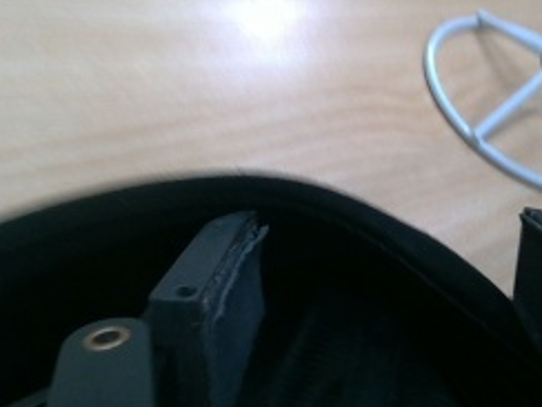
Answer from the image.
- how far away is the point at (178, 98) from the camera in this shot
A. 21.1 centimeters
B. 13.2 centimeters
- A
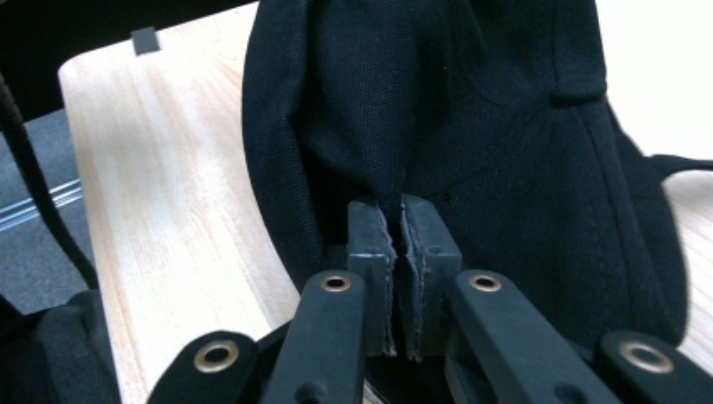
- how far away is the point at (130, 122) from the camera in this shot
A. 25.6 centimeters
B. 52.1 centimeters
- A
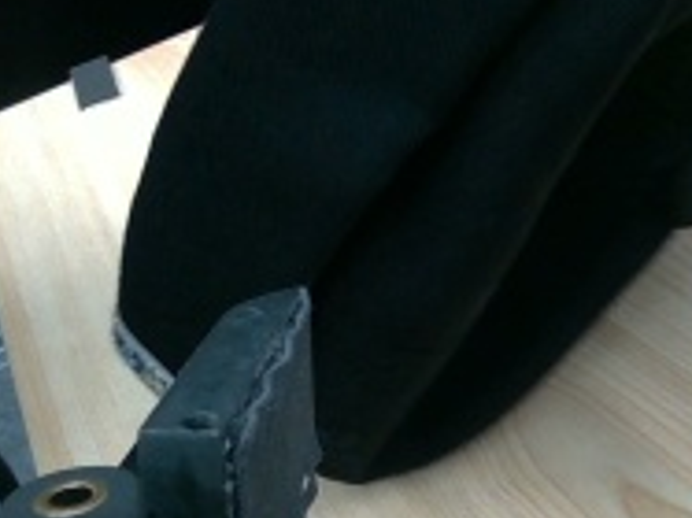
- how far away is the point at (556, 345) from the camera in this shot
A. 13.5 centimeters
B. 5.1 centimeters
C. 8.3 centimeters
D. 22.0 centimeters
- D
